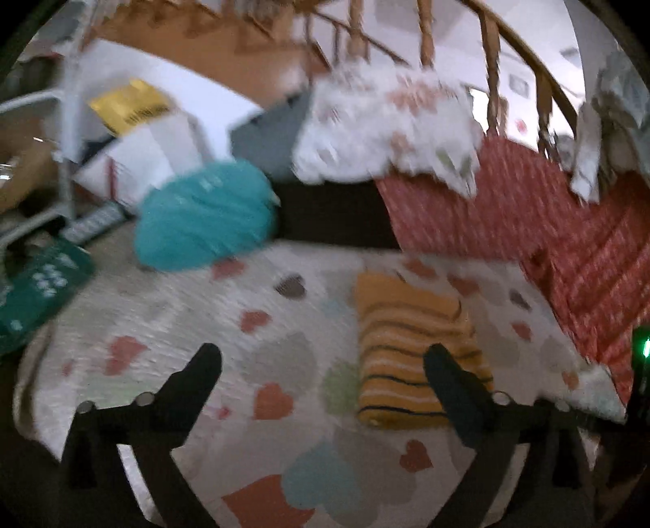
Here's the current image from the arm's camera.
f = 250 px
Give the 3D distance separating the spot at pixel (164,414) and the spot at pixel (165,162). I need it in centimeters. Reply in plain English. Between the spot at pixel (164,414) and the spot at pixel (165,162), the distance is 83.3 cm.
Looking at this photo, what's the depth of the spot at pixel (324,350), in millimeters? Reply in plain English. The spot at pixel (324,350) lies at roughly 395 mm from the camera.
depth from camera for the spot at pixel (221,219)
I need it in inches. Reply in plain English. The camera sees the spot at pixel (221,219) at a depth of 21.8 in.
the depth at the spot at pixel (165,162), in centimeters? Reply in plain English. The camera is separated from the spot at pixel (165,162) by 63.1 cm.
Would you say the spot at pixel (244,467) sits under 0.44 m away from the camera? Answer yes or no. yes
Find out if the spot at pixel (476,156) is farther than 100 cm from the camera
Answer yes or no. no
